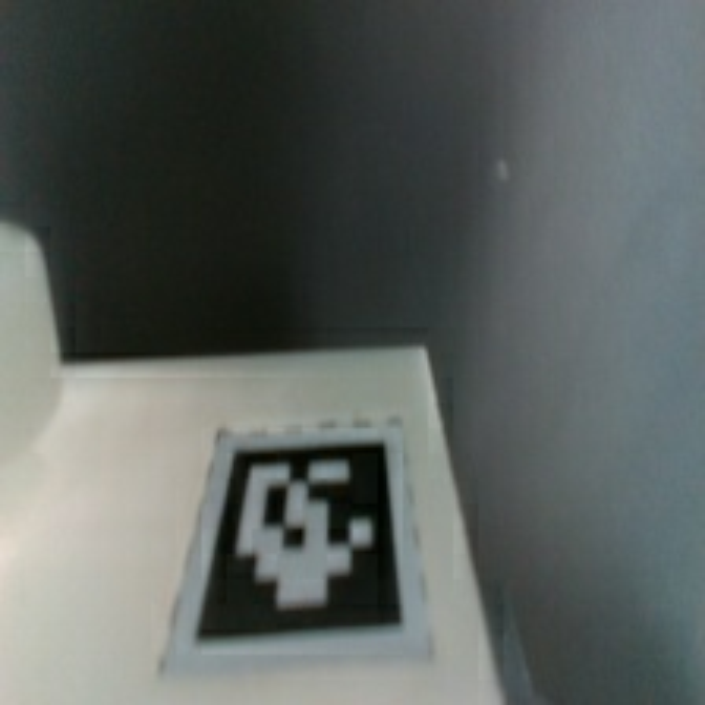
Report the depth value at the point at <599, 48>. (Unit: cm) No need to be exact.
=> 11
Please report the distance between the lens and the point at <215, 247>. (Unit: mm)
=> 110
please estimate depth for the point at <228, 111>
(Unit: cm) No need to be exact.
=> 10
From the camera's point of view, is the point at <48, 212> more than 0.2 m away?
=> Nope.
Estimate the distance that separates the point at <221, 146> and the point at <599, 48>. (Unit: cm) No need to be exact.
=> 8
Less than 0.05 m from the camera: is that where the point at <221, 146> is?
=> Nope.
